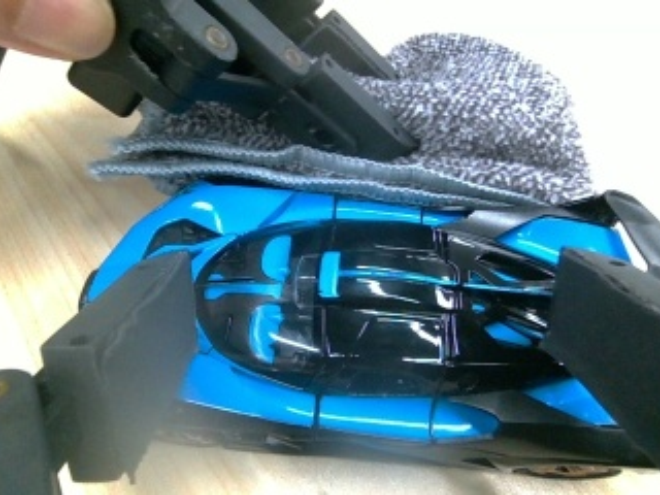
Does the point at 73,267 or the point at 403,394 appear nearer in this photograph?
the point at 403,394

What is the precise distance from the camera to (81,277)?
0.439 ft

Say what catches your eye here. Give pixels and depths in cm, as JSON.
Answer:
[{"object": "car", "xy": [359, 333], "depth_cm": 9.6}, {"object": "cloth", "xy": [473, 114], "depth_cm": 12.6}]

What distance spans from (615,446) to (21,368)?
0.140 m

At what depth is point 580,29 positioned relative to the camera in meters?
0.227

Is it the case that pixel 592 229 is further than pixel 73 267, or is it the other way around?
pixel 73 267

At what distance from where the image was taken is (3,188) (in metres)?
0.151

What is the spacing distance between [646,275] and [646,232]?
37 millimetres

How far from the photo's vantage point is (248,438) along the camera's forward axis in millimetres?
98

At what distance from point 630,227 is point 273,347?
8.7 cm

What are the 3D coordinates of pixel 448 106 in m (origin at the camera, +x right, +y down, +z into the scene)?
(0.034, -0.040, 0.126)

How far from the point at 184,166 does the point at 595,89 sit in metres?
0.183

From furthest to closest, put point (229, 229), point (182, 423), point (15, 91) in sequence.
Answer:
1. point (15, 91)
2. point (229, 229)
3. point (182, 423)

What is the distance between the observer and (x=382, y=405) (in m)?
0.094

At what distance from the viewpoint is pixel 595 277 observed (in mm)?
74

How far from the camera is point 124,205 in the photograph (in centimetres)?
14.9

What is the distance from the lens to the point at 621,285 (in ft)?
0.227

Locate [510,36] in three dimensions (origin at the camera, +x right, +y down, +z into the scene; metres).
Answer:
(0.089, -0.104, 0.220)
